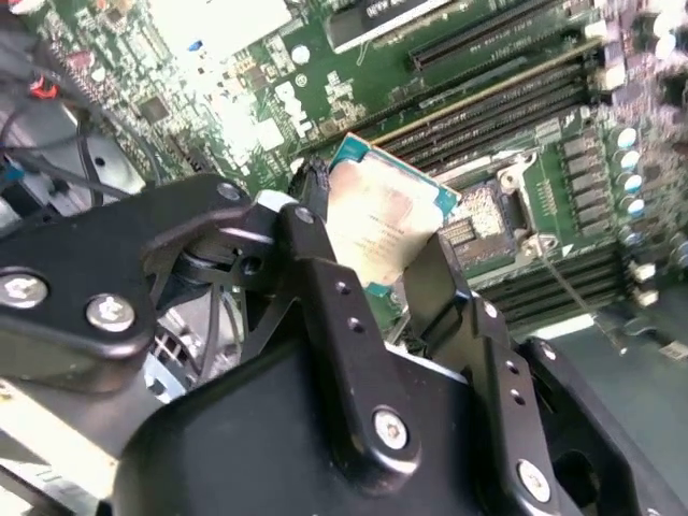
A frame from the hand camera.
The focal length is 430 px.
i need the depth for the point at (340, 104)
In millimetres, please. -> 207 mm
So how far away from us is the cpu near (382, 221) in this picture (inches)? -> 6.0 in
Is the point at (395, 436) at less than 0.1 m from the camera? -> yes
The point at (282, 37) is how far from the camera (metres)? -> 0.192 m
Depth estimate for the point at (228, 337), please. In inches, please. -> 12.0 in
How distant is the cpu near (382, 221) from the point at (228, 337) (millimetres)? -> 195 mm
